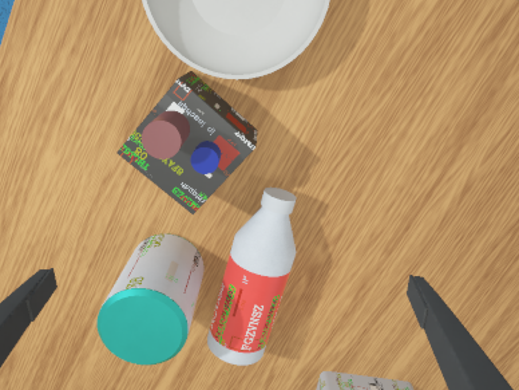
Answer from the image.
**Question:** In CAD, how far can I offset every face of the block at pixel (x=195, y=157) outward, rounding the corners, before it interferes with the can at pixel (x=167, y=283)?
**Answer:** ~54 mm

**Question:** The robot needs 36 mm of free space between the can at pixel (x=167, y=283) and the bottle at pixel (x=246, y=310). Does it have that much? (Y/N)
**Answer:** N

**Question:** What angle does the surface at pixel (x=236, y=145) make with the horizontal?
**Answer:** ~0°

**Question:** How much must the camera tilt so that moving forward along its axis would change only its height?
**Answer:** ~20°

